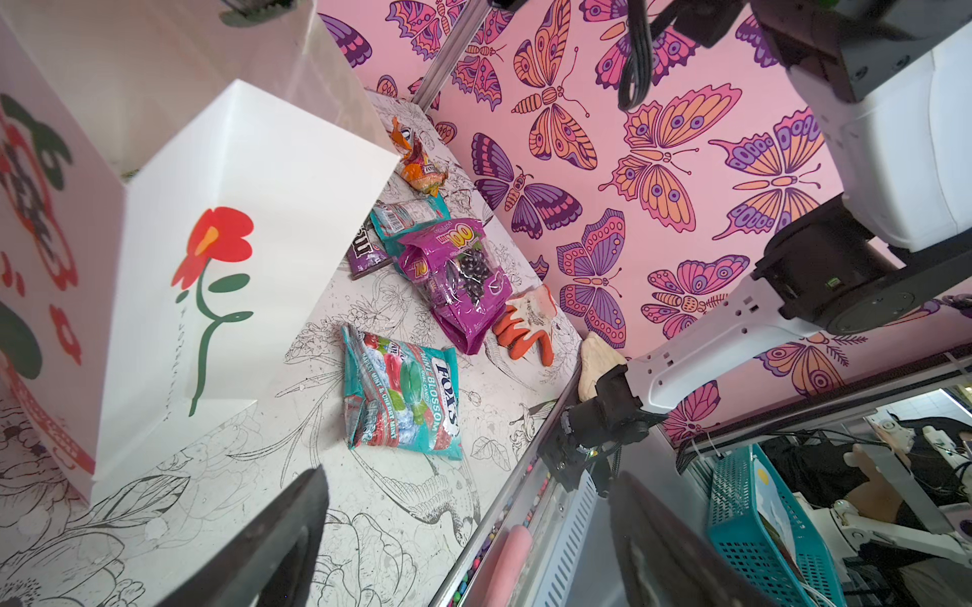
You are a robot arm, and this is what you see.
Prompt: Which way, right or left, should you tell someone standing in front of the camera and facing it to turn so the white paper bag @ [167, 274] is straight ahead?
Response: right

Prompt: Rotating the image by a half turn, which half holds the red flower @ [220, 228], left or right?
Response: right

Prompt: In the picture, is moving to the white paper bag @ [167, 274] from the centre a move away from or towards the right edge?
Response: away from

